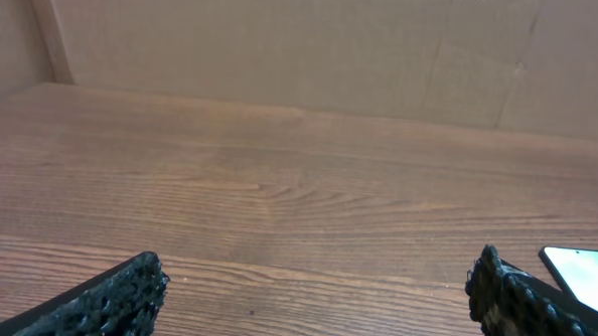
gripper move toward the phone seen at column 591, row 276 - right: 25.9 cm / down: 16.9 cm / forward: 15.8 cm
